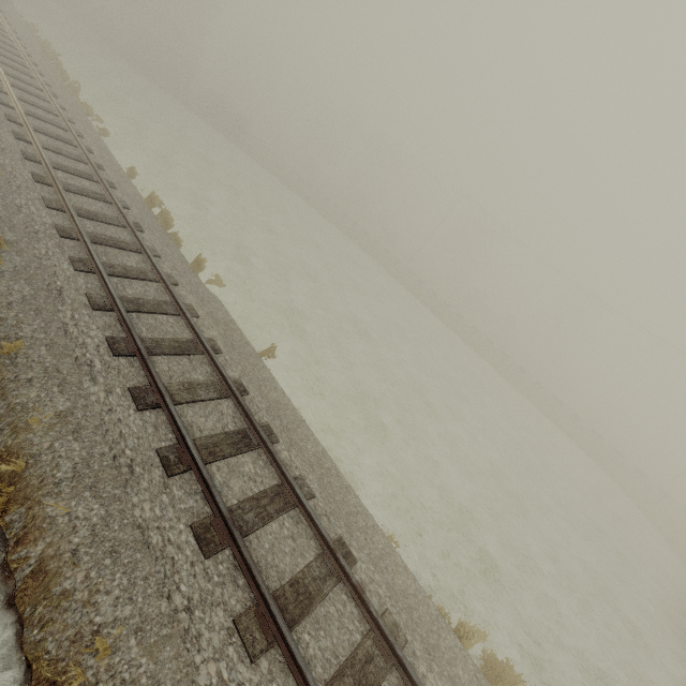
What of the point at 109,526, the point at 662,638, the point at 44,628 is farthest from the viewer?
the point at 662,638

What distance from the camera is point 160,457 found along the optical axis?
5.73 meters

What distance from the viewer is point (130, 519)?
497cm

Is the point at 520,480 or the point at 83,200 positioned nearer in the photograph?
the point at 83,200

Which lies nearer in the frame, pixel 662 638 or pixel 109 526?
pixel 109 526

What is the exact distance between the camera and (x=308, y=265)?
23.7 meters

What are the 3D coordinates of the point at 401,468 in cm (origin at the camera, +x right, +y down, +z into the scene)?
(201, 433, 1179)

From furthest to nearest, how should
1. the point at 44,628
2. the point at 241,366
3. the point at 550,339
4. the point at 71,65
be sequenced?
the point at 550,339 > the point at 71,65 > the point at 241,366 > the point at 44,628

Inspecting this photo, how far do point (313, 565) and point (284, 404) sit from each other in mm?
3968

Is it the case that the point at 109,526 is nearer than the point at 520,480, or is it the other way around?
the point at 109,526

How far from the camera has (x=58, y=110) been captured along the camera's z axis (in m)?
14.5

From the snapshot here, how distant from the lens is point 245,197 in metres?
27.5

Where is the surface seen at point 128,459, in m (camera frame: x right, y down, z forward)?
(-3.46, 1.87, 5.52)

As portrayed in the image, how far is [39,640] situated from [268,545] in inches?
113

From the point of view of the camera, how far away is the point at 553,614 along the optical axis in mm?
10320

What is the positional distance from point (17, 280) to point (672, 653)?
74.6ft

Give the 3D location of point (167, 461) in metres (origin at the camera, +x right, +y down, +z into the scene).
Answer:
(-2.93, 1.98, 5.74)

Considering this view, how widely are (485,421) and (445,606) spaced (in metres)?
13.1

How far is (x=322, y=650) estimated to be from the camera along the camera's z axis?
5.01m
